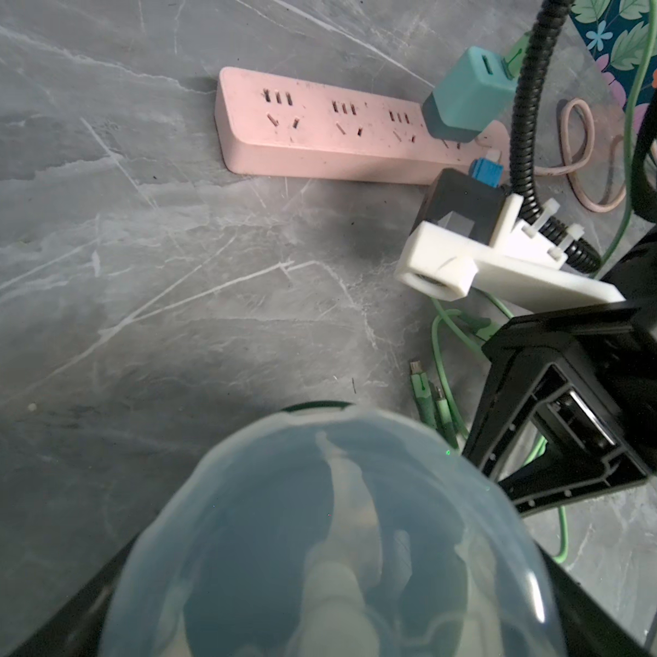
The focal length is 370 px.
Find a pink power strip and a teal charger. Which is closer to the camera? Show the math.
Pink power strip: pixel (298, 128), depth ≈ 20.2 cm
Teal charger: pixel (469, 99), depth ≈ 22.5 cm
Depths: 20.2 < 22.5
Closer to the camera: pink power strip
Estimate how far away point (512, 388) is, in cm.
15.9
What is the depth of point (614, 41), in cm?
53.1
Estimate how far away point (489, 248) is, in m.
0.158
